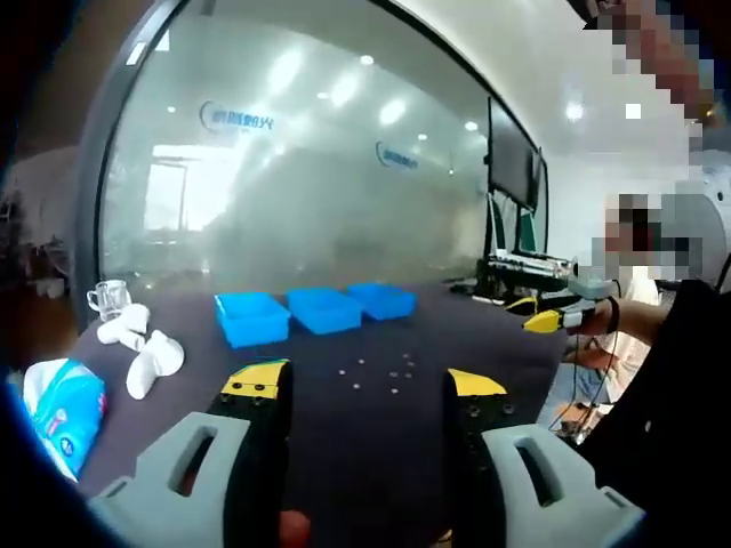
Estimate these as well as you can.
Input: Could you estimate how far the spot at pixel column 478, row 264 is from the camera (cm)? No need to be exact. Spell it out.
Output: eighty-four centimetres
Input: Please report the distance between the lens and the spot at pixel column 295, row 426. [cm] No need to be exact. Spell it out.
Output: twenty centimetres
Input: Quick sanity check: the spot at pixel column 255, row 153 more than 30 centimetres out from the camera? Yes or no?
Output: yes
Input: Tell me the distance between the camera and the dark table located at column 343, row 434. [cm] No need to be exact. Spell it out.
Output: twenty centimetres
